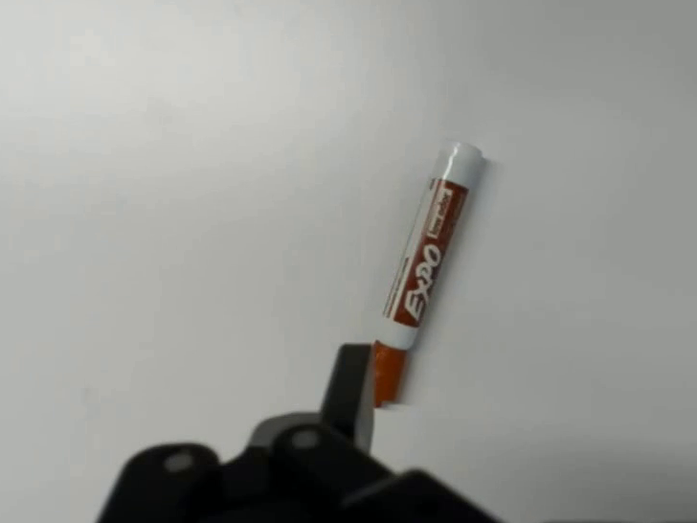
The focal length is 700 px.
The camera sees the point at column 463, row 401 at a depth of 31.2 cm.
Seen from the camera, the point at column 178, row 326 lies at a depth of 33.0 cm.
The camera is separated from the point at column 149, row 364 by 33.3 cm.
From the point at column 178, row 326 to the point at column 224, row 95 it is 10.6 cm.
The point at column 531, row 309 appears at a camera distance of 30.7 cm.
